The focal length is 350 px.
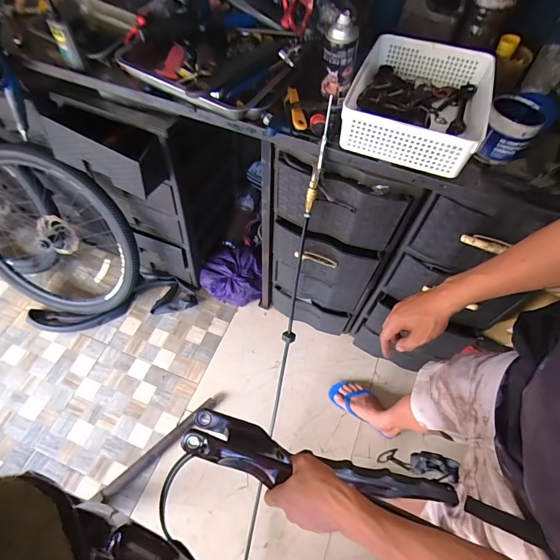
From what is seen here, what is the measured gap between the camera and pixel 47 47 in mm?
862

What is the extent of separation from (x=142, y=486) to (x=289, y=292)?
0.795m

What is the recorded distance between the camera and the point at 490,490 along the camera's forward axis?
52.8 centimetres

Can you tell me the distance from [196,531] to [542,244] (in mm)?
1188

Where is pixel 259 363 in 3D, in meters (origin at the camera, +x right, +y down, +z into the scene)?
(-0.079, 0.322, 1.352)

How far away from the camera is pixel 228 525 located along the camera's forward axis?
3.554 feet

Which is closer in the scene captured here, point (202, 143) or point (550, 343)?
point (550, 343)

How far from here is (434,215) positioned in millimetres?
776

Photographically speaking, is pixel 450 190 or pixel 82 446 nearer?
pixel 450 190

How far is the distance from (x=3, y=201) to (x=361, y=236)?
136.1 centimetres

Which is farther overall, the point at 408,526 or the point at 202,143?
the point at 202,143

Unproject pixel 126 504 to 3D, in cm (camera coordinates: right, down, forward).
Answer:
(-48.1, 70.4, 110.2)

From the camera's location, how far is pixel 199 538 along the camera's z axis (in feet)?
3.517

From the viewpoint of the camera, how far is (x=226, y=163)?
1.372 meters

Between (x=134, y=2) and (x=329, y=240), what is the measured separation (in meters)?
0.885

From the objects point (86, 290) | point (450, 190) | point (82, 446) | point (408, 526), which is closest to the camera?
point (408, 526)

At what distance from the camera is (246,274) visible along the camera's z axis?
142.4cm

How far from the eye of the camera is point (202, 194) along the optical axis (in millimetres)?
1382

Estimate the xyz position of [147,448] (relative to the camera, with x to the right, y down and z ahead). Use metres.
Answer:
(-0.449, 0.571, 1.195)

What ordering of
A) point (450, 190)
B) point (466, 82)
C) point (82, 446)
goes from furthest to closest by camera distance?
point (82, 446) > point (466, 82) > point (450, 190)

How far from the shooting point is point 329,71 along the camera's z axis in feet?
2.271

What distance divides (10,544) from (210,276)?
4.265 ft

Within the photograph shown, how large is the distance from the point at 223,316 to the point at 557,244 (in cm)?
118.9
